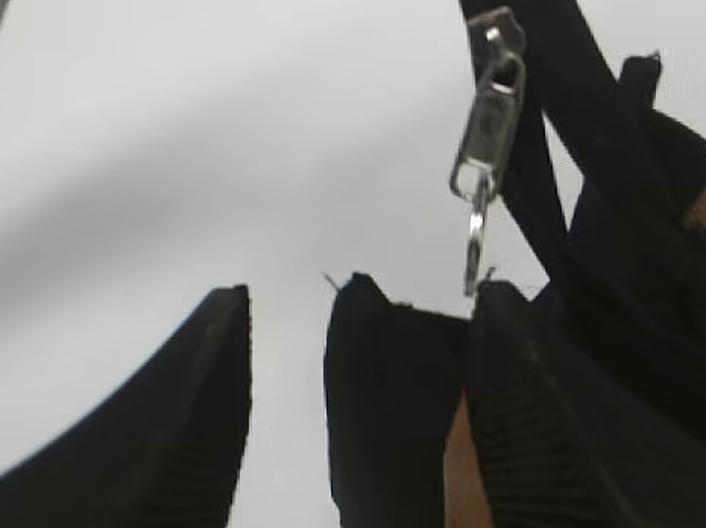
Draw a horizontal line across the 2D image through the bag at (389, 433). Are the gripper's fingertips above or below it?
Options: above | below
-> above
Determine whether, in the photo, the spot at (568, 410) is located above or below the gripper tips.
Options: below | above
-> below
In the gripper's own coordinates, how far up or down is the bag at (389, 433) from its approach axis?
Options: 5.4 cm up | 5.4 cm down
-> 5.4 cm down
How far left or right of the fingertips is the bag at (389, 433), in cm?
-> 0.7 cm right
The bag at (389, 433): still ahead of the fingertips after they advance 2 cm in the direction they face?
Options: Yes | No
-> Yes
